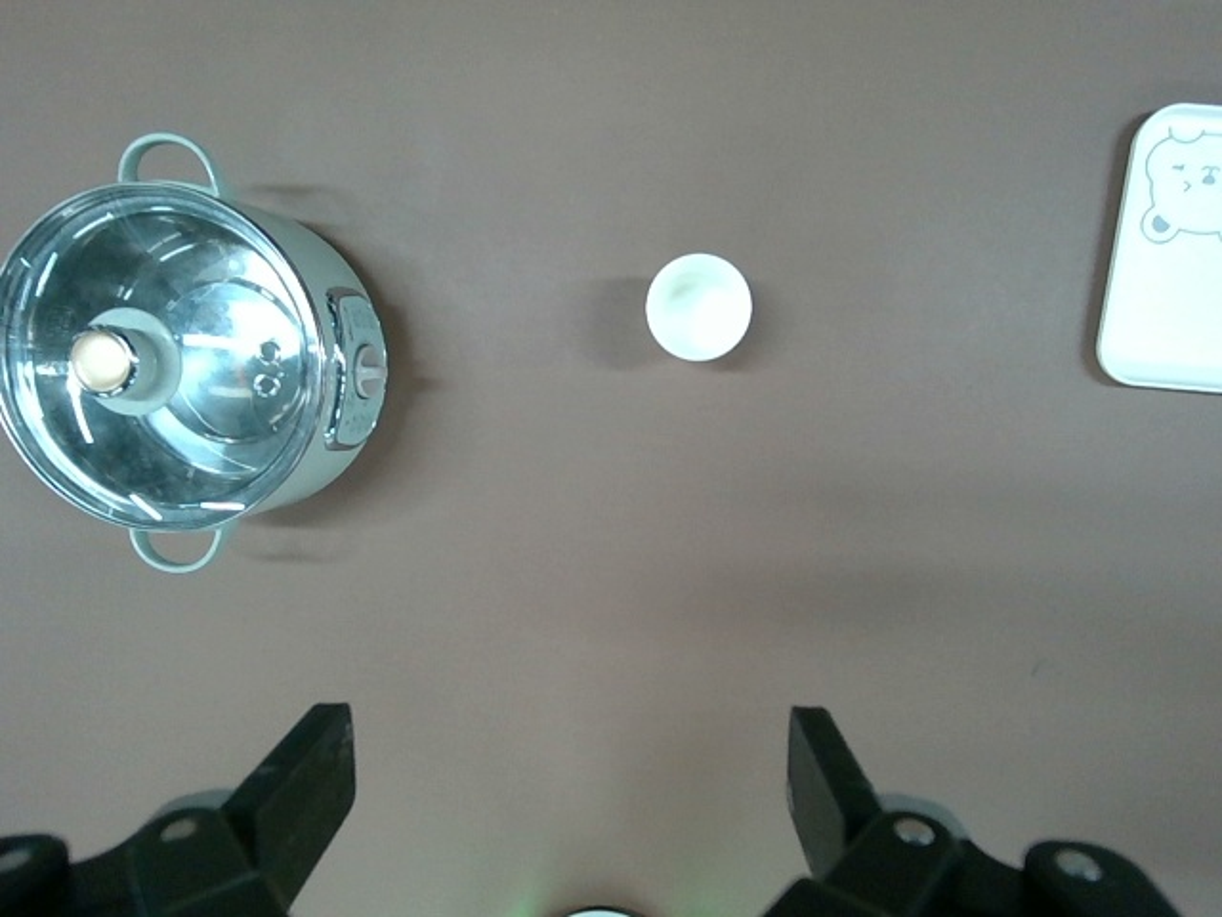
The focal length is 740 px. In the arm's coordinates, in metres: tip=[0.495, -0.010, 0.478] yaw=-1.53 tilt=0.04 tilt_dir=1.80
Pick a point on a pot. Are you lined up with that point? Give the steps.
Pot: at (146, 348)
Spot straight below the gripper: (627, 485)
Gap right in the picture: about -0.299 m
Gap up in the picture: about 0.112 m
Picture right, in the arm's axes = (cos(yaw), sin(yaw)) = (cos(-1.53), sin(-1.53)) = (0.041, -0.999)
Picture up, in the arm's axes = (-sin(yaw), cos(yaw)) = (0.999, 0.041)
Move = gap right * picture right + gap up * picture up = -0.299 * (0.041, -0.999) + 0.112 * (0.999, 0.041) = (0.100, 0.303) m
New position = tip + move = (0.495, -0.010) + (0.100, 0.303) = (0.595, 0.293) m
Length of the move = sqrt(0.100^2 + 0.303^2) = 0.319 m
Lined up (within 0.02 m)? 0.319 >= 0.02, so no
